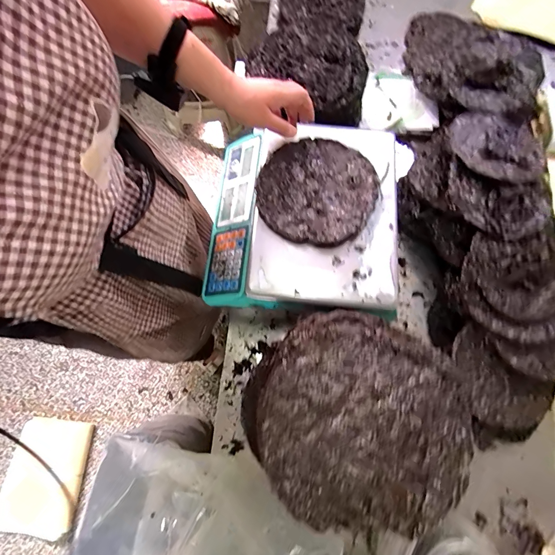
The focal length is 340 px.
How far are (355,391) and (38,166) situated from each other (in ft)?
1.050

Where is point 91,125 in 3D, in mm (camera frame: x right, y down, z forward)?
(-139, -114, 254)

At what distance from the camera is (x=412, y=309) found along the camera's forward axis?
69.6 centimetres

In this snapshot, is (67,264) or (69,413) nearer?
(67,264)

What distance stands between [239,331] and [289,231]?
255 mm

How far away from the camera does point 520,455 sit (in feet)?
2.016

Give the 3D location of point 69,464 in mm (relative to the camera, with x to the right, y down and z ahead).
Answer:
(-714, 641, 1160)

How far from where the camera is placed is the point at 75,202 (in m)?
0.247

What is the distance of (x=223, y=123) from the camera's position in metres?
1.510

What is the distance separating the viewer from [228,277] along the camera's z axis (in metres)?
0.561

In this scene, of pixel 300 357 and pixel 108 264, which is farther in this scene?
pixel 108 264

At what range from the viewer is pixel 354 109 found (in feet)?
2.231

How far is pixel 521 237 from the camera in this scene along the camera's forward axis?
60.2 cm

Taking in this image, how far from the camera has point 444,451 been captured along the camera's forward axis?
31.5cm

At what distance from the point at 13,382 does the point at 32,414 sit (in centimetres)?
13.9

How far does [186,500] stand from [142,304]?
1.175ft

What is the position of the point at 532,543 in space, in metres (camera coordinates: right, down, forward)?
(0.431, 0.449, 0.572)

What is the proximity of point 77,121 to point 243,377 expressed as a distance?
0.519 m

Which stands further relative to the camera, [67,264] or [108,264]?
[108,264]

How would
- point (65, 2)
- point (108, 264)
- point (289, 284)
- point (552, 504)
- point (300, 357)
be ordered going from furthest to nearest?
point (552, 504)
point (289, 284)
point (108, 264)
point (300, 357)
point (65, 2)

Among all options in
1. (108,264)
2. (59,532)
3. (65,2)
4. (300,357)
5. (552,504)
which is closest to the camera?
(65,2)

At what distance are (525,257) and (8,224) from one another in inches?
28.18

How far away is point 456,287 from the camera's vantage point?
2.187ft
